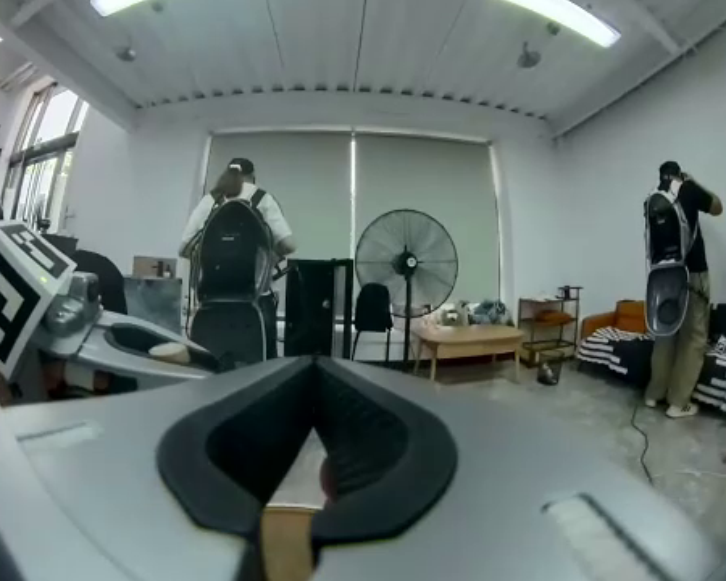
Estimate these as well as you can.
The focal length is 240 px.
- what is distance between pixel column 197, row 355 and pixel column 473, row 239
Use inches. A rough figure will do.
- The distance is about 115 in.
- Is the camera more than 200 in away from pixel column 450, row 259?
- No
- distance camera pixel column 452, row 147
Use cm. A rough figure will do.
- Looks like 256 cm.
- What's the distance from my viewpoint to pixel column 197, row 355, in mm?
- Looks like 183 mm.
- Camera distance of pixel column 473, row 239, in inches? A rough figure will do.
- I'd estimate 105 in.
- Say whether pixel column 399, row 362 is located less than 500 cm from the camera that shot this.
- Yes
